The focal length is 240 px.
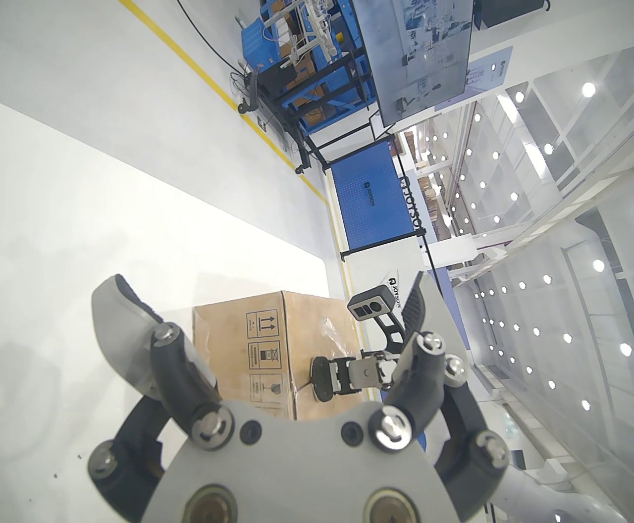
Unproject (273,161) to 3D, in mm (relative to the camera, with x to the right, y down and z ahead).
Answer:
(-275, -981, 2220)

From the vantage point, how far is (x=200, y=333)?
0.347 metres

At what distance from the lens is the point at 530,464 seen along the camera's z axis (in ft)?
12.799

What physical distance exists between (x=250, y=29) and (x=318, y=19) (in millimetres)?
914

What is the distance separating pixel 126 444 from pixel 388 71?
264.6 centimetres

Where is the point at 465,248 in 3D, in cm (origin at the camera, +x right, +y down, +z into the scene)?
(308.9, -32.3, 440.5)

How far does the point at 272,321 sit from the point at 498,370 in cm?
758.6

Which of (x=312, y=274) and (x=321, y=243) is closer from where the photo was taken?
(x=312, y=274)

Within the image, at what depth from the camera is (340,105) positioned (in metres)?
2.736

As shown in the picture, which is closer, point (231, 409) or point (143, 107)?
point (231, 409)

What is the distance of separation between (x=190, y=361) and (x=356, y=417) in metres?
0.052

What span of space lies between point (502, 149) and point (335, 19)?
3652 mm

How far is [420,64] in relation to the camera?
190.9cm

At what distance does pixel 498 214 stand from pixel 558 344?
2833 millimetres

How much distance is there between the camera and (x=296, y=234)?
7.493ft

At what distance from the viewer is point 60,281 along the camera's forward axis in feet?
0.753

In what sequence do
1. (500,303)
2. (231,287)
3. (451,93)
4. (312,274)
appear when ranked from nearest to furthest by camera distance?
(231,287) < (312,274) < (451,93) < (500,303)

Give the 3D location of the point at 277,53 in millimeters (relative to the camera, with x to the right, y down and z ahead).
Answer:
(-264, -2184, 2340)

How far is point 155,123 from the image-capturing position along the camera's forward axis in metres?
1.135

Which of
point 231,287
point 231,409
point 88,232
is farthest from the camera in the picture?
point 231,287

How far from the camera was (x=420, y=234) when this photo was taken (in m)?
2.951

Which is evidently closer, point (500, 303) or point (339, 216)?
point (339, 216)

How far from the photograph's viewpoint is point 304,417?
27.8 centimetres
